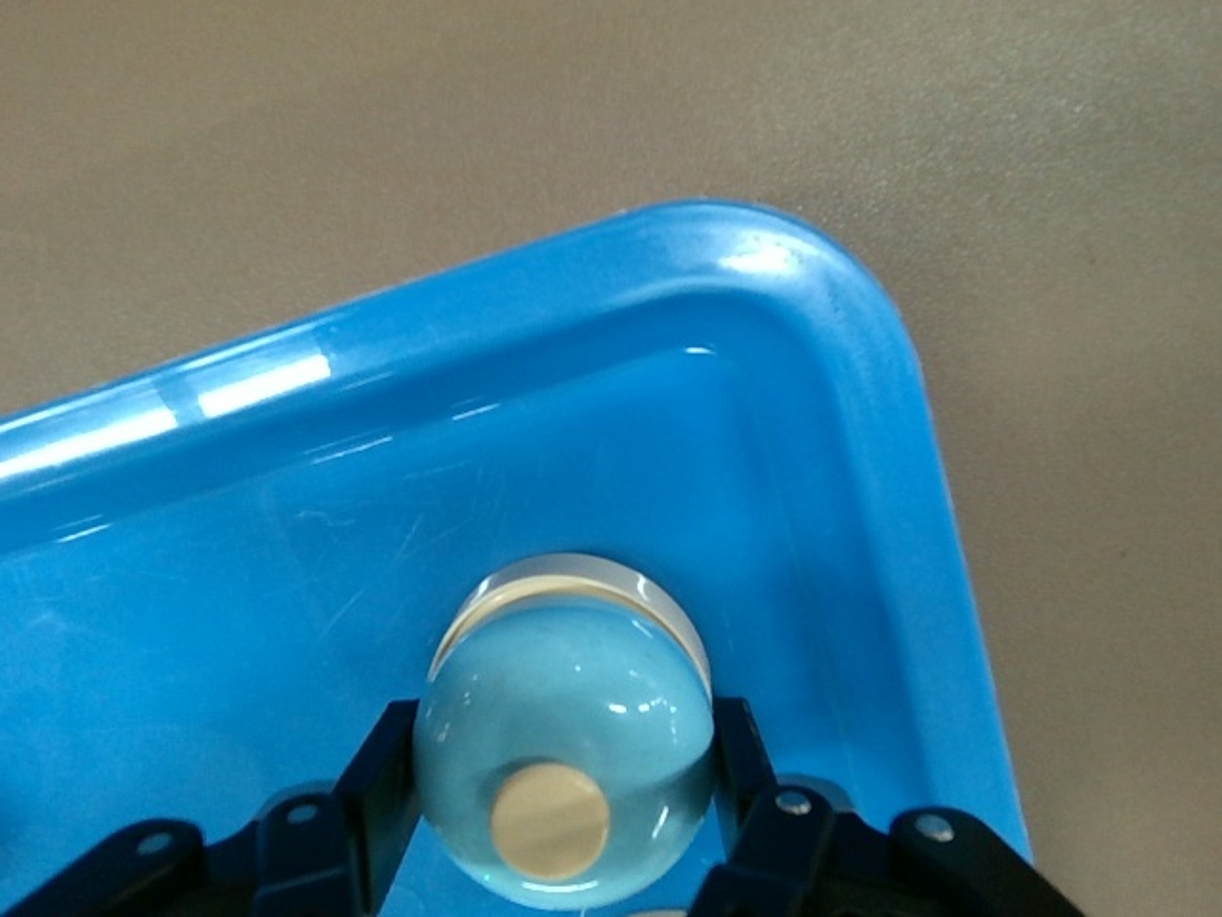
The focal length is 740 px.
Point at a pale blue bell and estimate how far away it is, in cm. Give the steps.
Location: (566, 755)
Opposite edges: (415, 731), (713, 731)
Span in pixels = 713 - 415 = 298 px
Actual span ≈ 5.5 cm
Depth = focal length · actual span / span in pixels = 740 · 5.5 / 298 = 13.7 cm
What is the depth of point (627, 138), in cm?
14.3
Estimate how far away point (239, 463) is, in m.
0.151
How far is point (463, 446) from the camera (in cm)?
15.4
